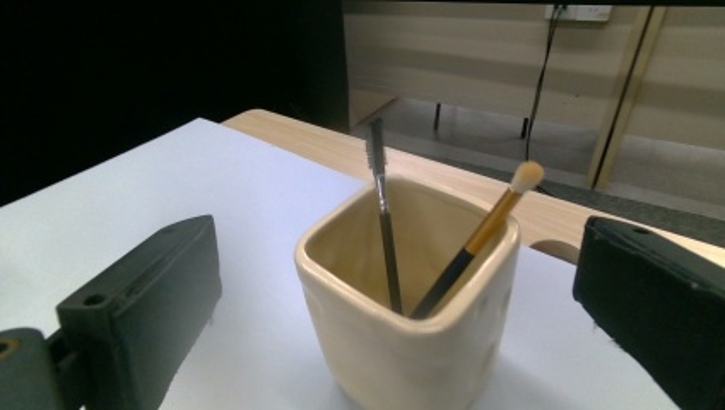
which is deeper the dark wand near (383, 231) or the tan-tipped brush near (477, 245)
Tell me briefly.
The dark wand, by depth.
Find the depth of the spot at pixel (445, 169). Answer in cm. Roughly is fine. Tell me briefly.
43 centimeters from the camera.
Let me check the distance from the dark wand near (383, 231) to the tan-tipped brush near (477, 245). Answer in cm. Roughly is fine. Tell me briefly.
5 centimeters
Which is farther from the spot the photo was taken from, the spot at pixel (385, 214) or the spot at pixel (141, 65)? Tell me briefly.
The spot at pixel (141, 65) sits farther back.
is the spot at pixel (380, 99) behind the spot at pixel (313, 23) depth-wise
yes
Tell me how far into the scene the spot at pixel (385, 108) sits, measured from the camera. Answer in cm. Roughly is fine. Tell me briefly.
208 centimeters or so.
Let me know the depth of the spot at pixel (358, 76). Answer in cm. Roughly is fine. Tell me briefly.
That's 169 centimeters.
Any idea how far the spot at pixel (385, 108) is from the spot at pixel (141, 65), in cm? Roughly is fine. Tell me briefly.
Approximately 143 centimeters.
